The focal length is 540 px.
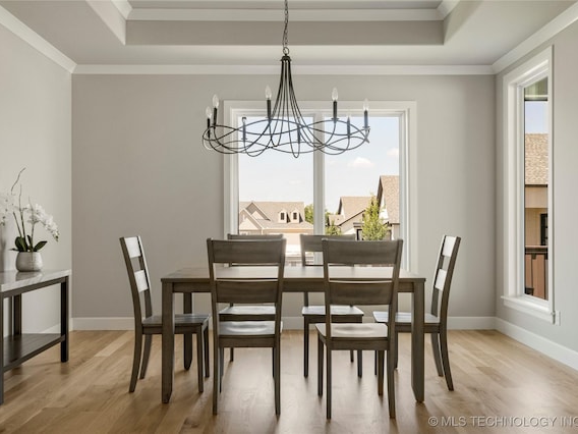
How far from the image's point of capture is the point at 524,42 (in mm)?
4578

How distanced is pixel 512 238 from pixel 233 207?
2.65 meters

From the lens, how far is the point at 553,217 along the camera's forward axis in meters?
4.23

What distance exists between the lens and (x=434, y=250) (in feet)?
17.5

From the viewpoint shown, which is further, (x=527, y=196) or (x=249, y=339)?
(x=527, y=196)

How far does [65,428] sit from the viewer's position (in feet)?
8.97

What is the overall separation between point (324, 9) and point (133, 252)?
2644mm

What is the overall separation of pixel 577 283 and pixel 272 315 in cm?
219

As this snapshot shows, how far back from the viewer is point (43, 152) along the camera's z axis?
464 centimetres

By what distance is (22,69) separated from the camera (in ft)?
14.0

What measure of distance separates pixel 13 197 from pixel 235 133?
82.3 inches

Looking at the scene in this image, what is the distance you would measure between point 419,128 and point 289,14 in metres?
1.69

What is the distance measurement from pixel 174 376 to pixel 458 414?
1.84 metres

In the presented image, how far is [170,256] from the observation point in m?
5.28

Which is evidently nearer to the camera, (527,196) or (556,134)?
(556,134)

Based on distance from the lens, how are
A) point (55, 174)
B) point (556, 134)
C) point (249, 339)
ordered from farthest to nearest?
point (55, 174) → point (556, 134) → point (249, 339)

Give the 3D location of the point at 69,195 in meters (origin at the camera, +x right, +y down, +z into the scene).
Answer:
(-2.10, -0.21, 5.20)

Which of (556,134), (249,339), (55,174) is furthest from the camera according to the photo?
(55,174)

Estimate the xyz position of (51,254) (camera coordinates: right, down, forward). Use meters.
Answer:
(-2.10, 0.33, 4.82)

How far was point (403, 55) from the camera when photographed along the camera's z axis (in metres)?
5.00

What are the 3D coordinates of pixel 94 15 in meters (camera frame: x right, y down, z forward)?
(-1.44, -1.49, 4.02)

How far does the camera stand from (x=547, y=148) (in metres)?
4.44

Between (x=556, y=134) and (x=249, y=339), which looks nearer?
(x=249, y=339)
